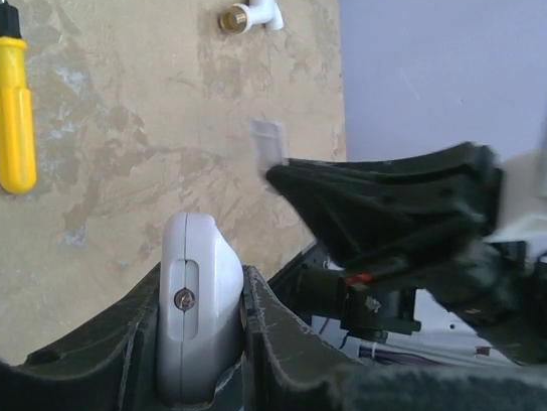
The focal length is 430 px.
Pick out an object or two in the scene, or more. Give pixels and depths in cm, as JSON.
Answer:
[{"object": "table", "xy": [121, 106], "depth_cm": 30.1}, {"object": "remote", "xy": [199, 247], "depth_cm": 10.6}, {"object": "screwdriver", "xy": [12, 106], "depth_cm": 21.4}]

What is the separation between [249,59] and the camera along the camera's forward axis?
1.505 feet

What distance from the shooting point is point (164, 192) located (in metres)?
0.347

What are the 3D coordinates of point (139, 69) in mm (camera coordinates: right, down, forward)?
(-102, -103, 316)

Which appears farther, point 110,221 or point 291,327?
point 110,221

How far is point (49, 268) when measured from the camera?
25.5cm

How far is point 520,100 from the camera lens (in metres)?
0.681

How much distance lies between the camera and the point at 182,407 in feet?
0.331

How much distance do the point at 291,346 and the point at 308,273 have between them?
49.4 cm

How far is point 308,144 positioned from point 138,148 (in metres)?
0.328

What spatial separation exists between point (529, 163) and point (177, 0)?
0.929 ft

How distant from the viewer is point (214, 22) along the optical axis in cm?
39.8

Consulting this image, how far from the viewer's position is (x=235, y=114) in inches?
17.27

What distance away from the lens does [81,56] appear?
0.884ft

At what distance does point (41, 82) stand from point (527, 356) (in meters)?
0.342

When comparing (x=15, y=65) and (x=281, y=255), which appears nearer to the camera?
(x=15, y=65)

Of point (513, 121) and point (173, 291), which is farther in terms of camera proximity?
point (513, 121)

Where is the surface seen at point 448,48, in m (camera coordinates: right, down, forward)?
(0.273, -0.246, 0.701)
